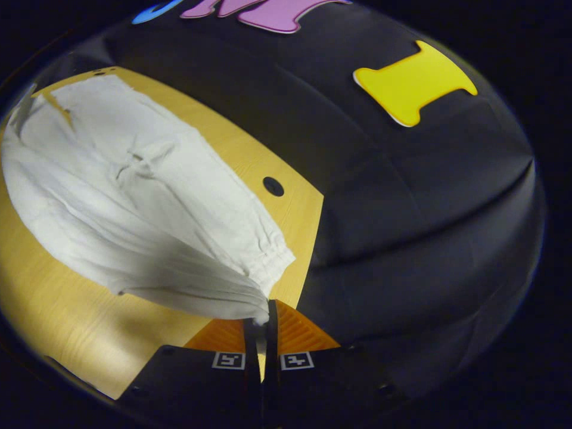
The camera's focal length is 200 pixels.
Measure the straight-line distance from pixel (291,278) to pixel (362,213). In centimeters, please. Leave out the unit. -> 36.1
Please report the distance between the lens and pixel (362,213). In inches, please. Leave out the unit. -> 22.3
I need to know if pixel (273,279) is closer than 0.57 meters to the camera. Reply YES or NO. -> YES
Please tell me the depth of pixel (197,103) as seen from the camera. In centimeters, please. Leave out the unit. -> 43.3
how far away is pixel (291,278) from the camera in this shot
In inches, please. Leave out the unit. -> 12.7
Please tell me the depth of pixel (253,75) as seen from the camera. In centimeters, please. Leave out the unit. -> 33.1
